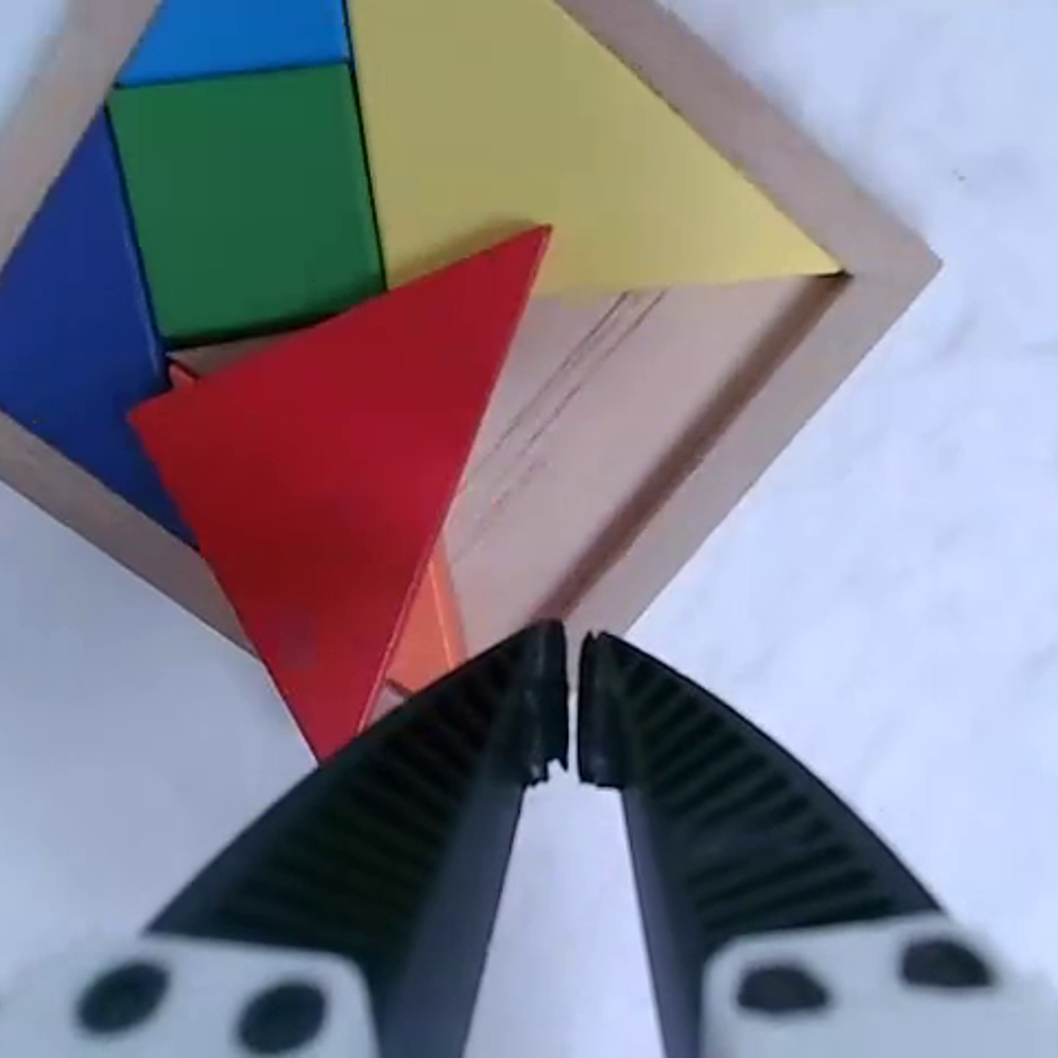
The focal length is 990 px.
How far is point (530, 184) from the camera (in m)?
0.148
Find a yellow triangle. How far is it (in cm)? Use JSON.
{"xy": [505, 122], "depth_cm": 14.5}
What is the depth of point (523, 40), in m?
0.143
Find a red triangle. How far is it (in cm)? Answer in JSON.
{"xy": [311, 461], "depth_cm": 14.4}
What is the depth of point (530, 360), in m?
0.162
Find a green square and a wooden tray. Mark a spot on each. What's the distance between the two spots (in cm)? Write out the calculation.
Green square: pixel (241, 166), depth ≈ 14.5 cm
Wooden tray: pixel (644, 408), depth ≈ 16.5 cm
Difference across the image ≈ 6.8 cm
Depth difference = 16.5 - 14.5 = 2.0 cm
Total distance = sqrt(difference across the image^2 + depth difference^2) = sqrt(6.8^2 + 2.0^2) = 7.1 cm
